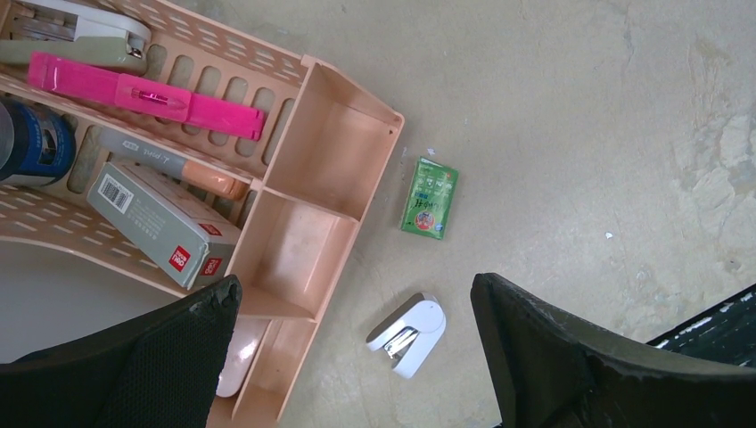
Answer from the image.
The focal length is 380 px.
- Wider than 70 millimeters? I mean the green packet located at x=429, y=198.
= no
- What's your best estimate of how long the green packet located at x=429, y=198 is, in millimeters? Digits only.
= 56
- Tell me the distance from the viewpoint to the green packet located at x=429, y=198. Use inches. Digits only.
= 11.7
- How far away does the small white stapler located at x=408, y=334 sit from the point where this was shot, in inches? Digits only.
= 11.7
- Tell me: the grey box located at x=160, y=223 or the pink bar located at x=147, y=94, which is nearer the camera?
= grey box
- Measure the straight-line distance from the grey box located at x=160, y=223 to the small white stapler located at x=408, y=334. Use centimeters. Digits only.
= 19.1
